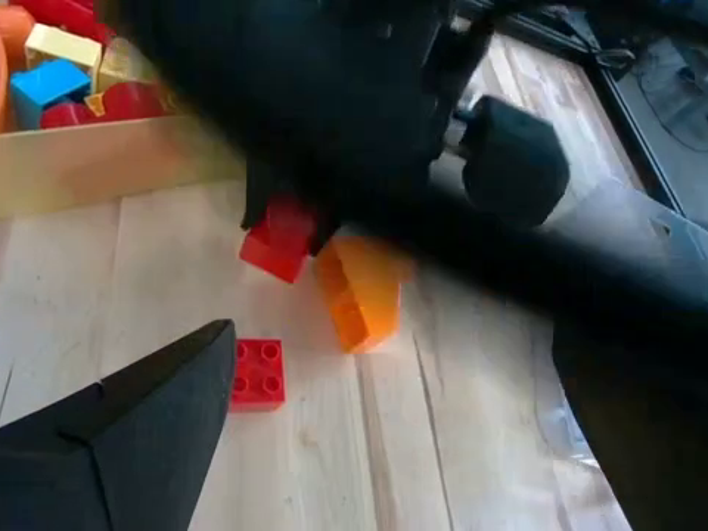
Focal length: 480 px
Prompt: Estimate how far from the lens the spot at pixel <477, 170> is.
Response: 17.8 centimetres

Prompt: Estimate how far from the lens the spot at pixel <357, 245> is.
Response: 28.3 centimetres

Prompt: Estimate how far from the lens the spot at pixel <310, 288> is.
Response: 29.2 centimetres

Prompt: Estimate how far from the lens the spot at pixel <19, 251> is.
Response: 23.2 centimetres

